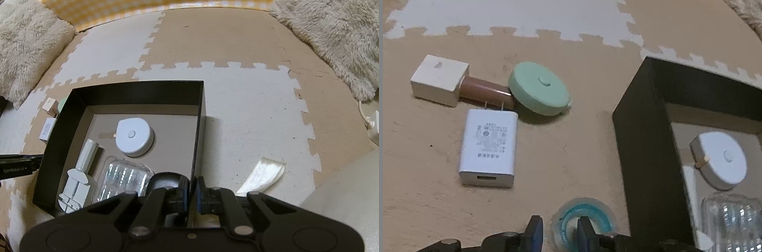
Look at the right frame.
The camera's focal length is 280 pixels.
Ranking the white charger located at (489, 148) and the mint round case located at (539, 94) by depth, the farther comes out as the mint round case.
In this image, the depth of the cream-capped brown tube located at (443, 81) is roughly 18.9cm.
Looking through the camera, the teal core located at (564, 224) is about 17.3cm away.
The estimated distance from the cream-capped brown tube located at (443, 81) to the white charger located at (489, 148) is 7.0cm.
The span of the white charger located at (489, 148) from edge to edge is 3.4cm.
